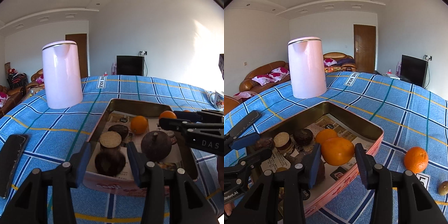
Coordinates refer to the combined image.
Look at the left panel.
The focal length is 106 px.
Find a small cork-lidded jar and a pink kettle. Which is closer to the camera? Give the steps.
Small cork-lidded jar: at (111, 140), depth ≈ 15.4 cm
Pink kettle: at (62, 76), depth ≈ 27.6 cm
Comparison: 15.4 < 27.6
Answer: small cork-lidded jar
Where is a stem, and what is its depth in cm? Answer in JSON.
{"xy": [155, 136], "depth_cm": 13.6}
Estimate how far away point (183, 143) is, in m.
0.140
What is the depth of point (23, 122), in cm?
23.1
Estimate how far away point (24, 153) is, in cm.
15.4
